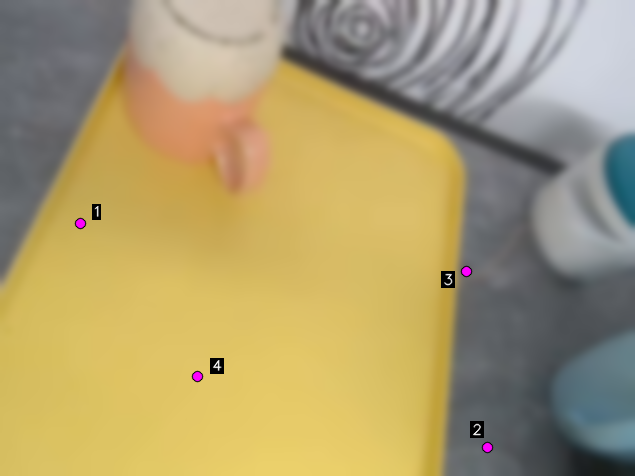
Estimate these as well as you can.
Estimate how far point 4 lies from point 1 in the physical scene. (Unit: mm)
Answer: Around 110 mm, point to point.
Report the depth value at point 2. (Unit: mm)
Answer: It's 340 mm away.
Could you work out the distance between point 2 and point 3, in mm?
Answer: About 117 mm, straight-line.
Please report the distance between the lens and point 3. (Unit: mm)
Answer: The depth is 390 mm.
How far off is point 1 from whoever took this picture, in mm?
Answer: 276 mm.
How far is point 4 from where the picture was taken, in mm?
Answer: Around 274 mm.
